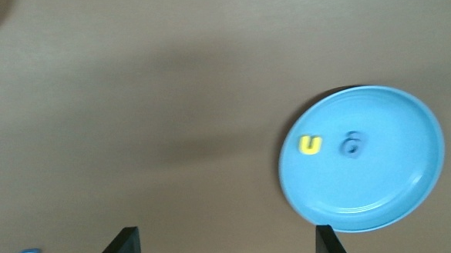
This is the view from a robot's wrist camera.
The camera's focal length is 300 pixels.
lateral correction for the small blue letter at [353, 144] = right
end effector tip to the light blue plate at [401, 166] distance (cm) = 30.4
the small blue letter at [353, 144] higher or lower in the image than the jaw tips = higher
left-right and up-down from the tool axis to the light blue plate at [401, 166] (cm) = right: 21.1 and down: 2.4
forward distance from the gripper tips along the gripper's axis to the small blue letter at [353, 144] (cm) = 20.8
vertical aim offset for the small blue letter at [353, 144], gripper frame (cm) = up: 0.7
